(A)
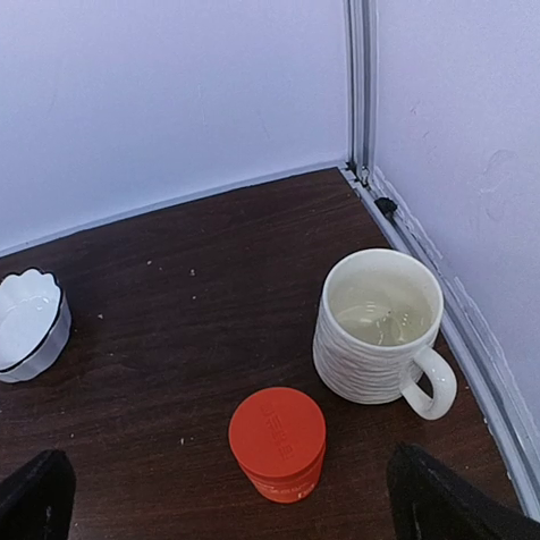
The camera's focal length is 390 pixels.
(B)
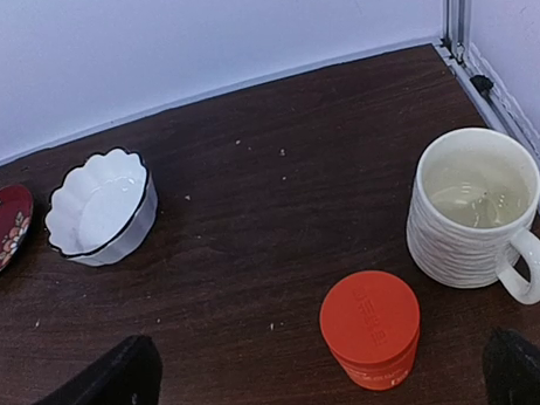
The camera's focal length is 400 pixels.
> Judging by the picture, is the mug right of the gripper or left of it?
right
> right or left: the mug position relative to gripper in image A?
right
